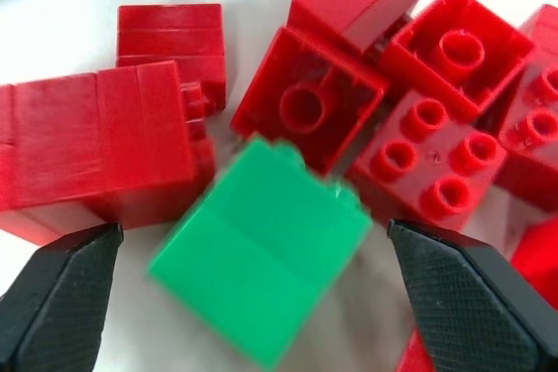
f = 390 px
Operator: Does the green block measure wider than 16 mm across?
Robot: Yes
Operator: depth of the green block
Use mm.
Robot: 85 mm
